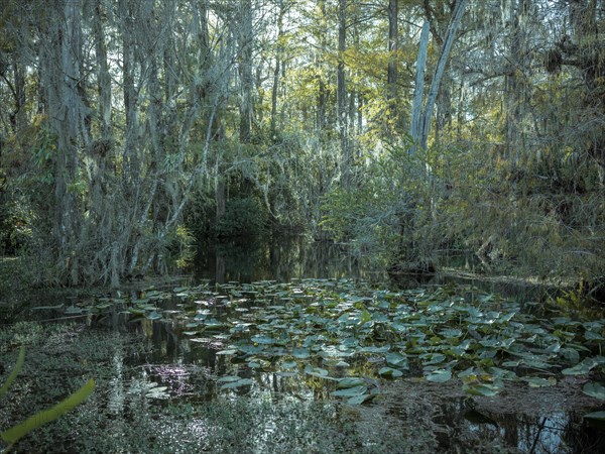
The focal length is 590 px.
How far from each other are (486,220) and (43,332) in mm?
4442

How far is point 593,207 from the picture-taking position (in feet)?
18.3

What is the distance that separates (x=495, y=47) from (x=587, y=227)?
2298 mm

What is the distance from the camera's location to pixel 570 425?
3.25 m

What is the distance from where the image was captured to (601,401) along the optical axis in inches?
142

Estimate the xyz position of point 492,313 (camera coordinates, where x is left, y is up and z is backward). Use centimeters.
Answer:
(-173, -78, -536)

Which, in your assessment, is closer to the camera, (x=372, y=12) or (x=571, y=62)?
(x=571, y=62)

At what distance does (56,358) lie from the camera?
177 inches

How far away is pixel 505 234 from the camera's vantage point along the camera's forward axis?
6105 millimetres

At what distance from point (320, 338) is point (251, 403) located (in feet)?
4.97

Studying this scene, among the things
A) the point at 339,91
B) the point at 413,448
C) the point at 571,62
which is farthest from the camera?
the point at 339,91

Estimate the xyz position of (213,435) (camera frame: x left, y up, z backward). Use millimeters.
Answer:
(460, -1074, -3039)

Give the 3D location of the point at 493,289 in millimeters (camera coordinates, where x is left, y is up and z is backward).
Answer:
(-2651, -860, -8172)

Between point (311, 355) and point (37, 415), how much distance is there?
336cm

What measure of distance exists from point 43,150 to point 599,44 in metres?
6.75

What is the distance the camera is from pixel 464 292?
7664 millimetres

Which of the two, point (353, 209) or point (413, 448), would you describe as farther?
point (353, 209)

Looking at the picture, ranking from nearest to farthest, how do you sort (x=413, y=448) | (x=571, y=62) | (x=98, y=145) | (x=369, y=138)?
(x=413, y=448) → (x=571, y=62) → (x=98, y=145) → (x=369, y=138)

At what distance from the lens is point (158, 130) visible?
8.31 metres

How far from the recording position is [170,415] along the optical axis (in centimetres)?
333

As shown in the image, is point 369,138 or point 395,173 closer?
point 395,173

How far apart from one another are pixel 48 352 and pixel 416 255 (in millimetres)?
6826

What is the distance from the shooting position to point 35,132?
984cm
